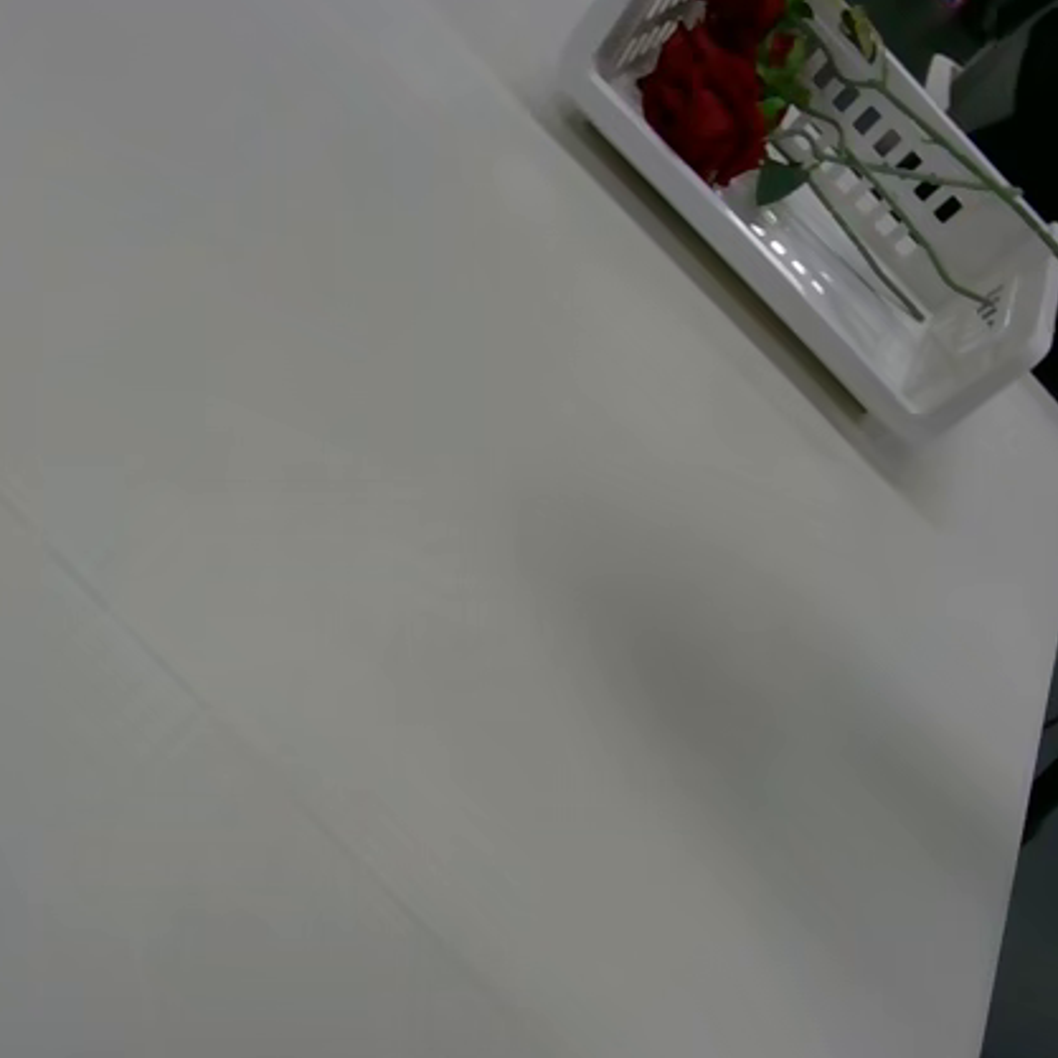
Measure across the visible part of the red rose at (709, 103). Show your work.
Real span: about 7.6 cm
Edge pixels: (669, 144), (750, 63)
Apparent span = sqrt((750 - 669)^2 + (144 - 63)^2) = 115 px
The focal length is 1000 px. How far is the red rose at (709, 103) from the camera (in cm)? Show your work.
Distance from the camera = focal length * real span / apparent span = 1000 * 7.6 / 115 = 66.1 cm
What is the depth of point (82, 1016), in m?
0.282
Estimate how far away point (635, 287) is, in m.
0.623
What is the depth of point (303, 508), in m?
0.406
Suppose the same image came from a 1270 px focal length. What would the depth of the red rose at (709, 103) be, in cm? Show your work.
Distance from the camera = focal length * real span / apparent span = 1270 * 7.6 / 115 = 83.9 cm
